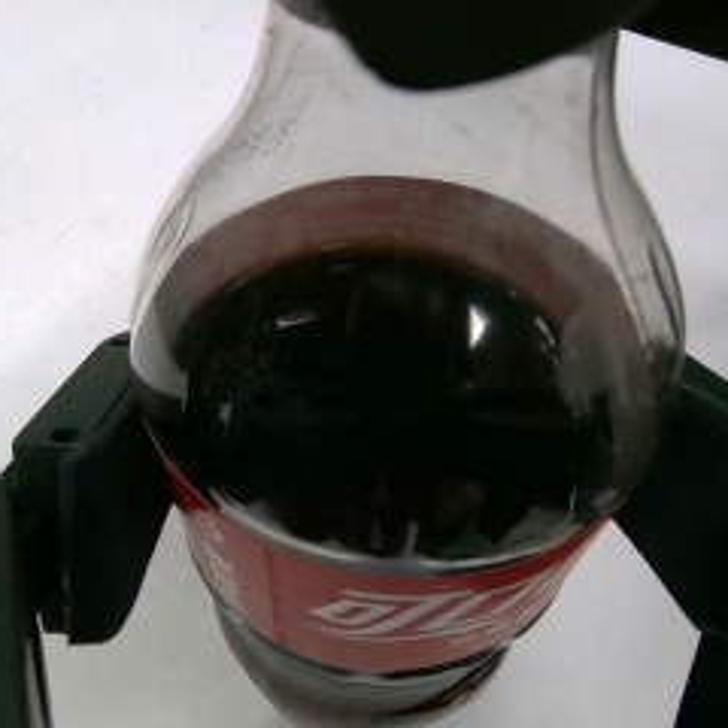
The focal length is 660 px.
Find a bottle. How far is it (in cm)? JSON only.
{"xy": [407, 310], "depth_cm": 6.5}
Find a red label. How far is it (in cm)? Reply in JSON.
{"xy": [368, 620], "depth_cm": 7.9}
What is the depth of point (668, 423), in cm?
8.6
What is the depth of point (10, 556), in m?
0.06
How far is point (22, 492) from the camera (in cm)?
7.7
